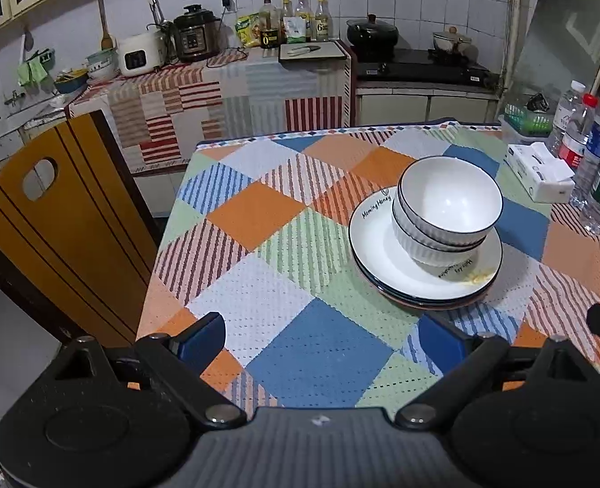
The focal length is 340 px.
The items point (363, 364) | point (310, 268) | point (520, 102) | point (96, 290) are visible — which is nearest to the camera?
point (363, 364)

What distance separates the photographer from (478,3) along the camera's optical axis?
4.153ft

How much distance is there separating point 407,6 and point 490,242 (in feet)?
5.379

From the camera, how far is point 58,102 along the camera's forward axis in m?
1.261

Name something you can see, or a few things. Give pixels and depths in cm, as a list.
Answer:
- wooden chair [58, 240]: 46.8 cm

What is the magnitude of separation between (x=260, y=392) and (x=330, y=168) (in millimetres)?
423

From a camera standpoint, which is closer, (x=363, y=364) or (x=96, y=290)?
(x=363, y=364)

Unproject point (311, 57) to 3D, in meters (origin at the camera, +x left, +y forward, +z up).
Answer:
(-0.038, 1.192, 0.749)

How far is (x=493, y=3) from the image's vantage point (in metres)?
1.152

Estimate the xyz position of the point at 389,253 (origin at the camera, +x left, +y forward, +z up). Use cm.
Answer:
(-11.4, 41.6, -1.2)

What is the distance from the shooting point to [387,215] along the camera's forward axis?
1.489ft

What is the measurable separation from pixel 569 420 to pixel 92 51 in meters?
2.151

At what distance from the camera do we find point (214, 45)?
4.571 ft

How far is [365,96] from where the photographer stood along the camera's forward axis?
1354mm

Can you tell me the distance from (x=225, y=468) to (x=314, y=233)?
0.449 meters

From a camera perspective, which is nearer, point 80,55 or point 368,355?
point 368,355

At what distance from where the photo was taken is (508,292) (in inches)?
14.83

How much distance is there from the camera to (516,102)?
0.576 meters
